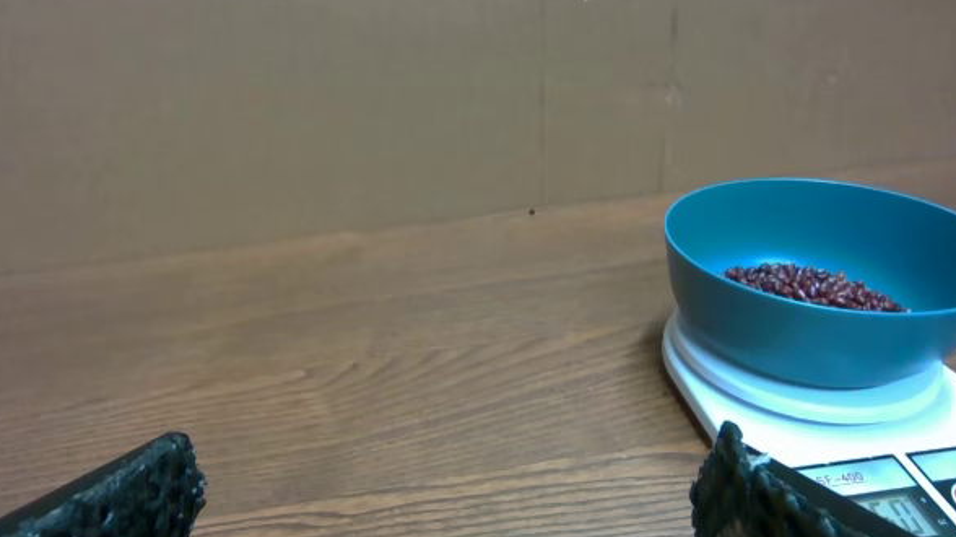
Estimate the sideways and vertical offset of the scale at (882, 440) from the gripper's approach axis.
right: 21.8 cm; down: 12.2 cm
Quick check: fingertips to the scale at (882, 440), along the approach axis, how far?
13.5 cm
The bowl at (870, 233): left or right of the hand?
right
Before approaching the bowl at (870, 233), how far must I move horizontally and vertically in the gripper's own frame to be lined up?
right: 26.9 cm; down: 5.3 cm
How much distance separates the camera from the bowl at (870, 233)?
34.3 cm
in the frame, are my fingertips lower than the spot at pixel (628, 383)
yes
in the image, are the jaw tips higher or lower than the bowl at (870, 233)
lower
